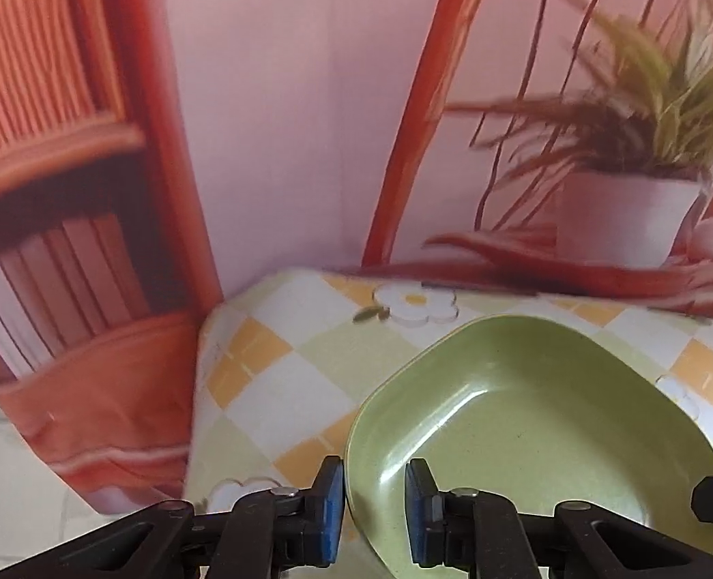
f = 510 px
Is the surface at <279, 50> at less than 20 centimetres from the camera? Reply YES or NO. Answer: NO
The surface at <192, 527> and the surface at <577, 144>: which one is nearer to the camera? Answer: The surface at <192, 527> is nearer.
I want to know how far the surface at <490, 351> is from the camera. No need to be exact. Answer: The camera is 22 centimetres from the surface at <490, 351>.
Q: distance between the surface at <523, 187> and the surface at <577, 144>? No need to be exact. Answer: Roughly 5 centimetres in a straight line.
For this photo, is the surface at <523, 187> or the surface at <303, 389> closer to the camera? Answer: I'd say the surface at <303, 389>.
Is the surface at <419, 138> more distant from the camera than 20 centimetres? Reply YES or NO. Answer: YES
